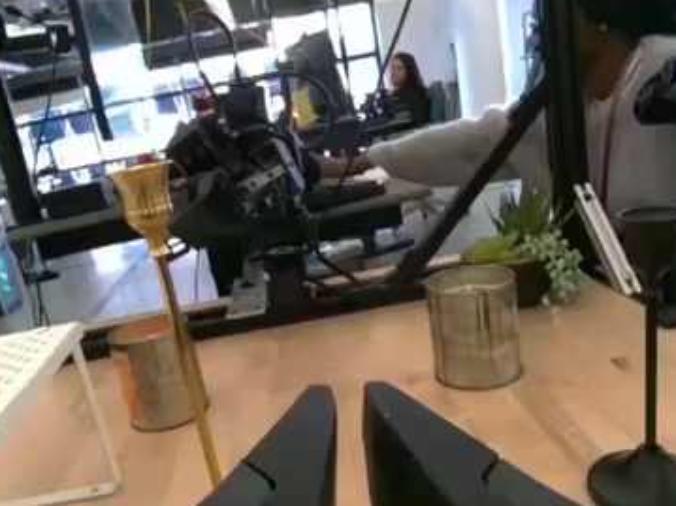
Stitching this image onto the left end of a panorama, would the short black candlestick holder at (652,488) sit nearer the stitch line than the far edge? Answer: yes
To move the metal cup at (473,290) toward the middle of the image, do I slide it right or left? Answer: left
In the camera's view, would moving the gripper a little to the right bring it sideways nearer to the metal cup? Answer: yes
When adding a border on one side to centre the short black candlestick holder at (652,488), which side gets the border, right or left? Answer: right
